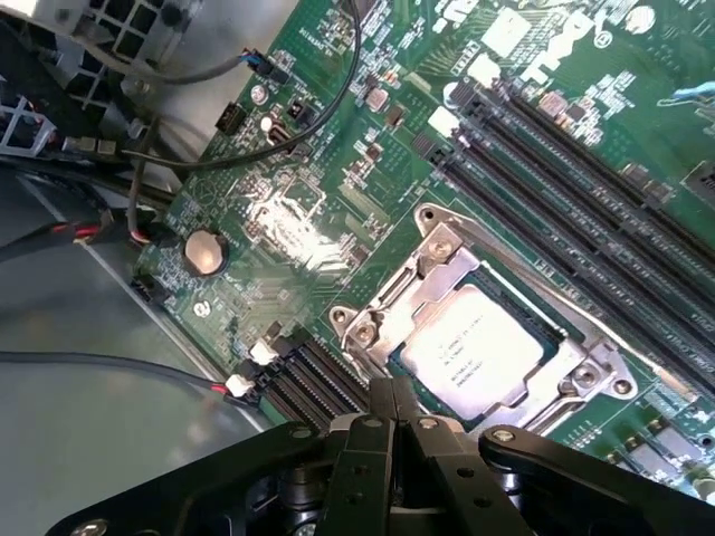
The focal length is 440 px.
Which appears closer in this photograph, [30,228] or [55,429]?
[55,429]

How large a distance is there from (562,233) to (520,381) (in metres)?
0.055

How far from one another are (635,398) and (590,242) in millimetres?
58

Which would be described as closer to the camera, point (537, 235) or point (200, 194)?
point (537, 235)

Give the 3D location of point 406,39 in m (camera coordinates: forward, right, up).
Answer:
(0.165, 0.019, 0.088)

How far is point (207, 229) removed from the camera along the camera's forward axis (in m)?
0.200

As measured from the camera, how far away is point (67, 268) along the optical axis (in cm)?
19.7

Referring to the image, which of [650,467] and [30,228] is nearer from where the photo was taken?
[650,467]

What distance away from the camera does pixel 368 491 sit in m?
0.078

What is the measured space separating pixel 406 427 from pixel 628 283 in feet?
0.308

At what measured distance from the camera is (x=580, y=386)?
155 mm

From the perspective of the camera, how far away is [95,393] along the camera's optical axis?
0.527 ft

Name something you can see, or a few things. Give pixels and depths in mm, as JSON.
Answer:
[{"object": "green motherboard", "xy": [303, 213], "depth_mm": 187}, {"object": "cpu", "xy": [475, 350], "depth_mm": 164}, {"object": "coin battery", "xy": [203, 252], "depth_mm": 200}]

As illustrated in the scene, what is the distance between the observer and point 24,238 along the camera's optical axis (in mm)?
163

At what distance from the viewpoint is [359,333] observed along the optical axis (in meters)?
0.180

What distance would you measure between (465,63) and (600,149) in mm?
57

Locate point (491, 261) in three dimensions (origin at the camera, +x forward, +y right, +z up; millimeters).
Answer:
(162, 49, 4)

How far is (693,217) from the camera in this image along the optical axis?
0.144m
